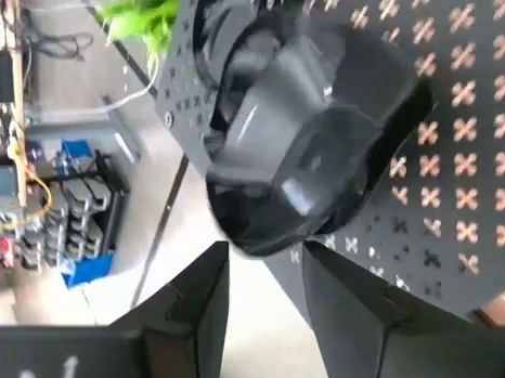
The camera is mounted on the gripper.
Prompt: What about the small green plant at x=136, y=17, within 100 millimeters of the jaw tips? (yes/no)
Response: no

